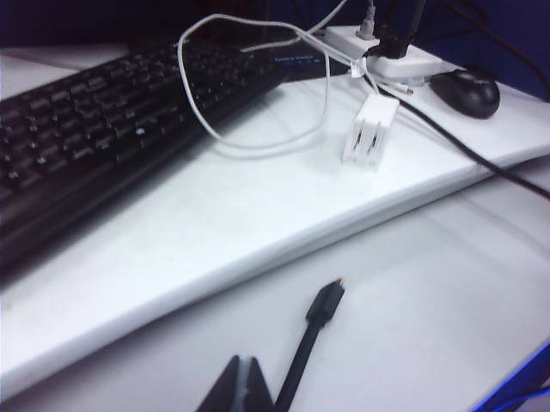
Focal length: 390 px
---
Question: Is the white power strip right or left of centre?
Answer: Right

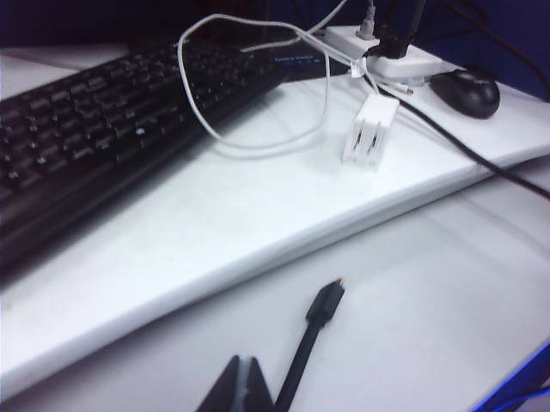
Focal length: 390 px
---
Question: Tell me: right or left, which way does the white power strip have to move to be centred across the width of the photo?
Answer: Left

